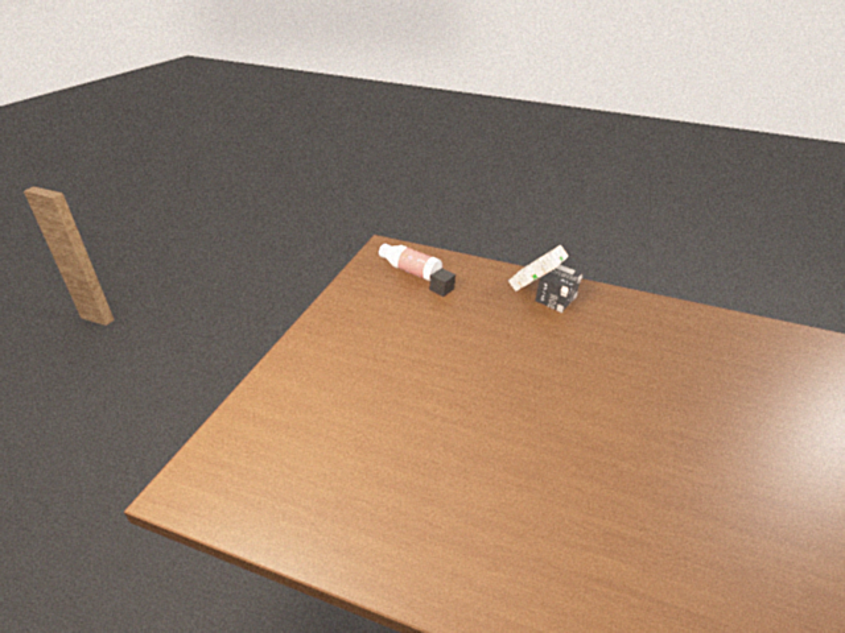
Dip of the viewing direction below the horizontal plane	37 deg
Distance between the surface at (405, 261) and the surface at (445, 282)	11.7 centimetres
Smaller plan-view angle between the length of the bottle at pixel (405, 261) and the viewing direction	58 deg
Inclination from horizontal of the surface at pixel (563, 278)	1 deg
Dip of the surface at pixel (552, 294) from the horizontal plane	90 deg
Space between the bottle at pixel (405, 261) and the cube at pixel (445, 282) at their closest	1.2 centimetres
